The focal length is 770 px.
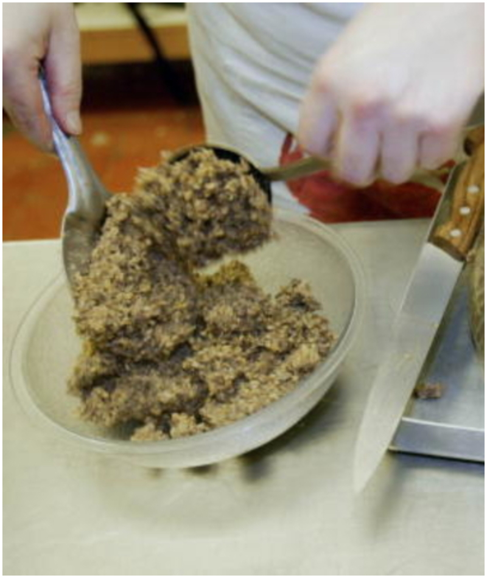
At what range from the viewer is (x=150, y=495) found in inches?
25.2

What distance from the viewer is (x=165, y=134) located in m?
2.09

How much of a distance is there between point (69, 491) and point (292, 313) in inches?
9.7

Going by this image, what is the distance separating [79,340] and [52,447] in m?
0.10

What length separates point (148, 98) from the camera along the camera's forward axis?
7.50ft

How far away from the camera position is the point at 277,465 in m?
0.64

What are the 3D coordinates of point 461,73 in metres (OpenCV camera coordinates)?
(0.14, -0.14, 0.50)

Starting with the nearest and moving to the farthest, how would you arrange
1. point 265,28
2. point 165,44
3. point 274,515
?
point 274,515
point 265,28
point 165,44

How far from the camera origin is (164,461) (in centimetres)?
59

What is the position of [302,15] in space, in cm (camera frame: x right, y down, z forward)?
(6, -29, 81)

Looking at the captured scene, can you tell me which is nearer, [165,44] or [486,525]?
[486,525]

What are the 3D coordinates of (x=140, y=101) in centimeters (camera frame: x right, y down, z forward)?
(-31, -56, 228)

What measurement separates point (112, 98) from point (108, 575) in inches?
75.7

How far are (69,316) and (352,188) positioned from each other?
0.39 metres

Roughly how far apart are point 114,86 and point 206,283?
1.82m

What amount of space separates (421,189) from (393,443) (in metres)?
0.39

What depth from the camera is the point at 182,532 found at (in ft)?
2.01

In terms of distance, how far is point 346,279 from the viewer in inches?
26.5

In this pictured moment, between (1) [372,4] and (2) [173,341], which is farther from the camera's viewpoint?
(2) [173,341]

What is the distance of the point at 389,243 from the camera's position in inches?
32.2

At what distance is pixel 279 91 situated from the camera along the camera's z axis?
2.89ft

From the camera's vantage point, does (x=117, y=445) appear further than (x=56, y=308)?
No

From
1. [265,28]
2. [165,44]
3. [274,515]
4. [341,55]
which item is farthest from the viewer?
[165,44]
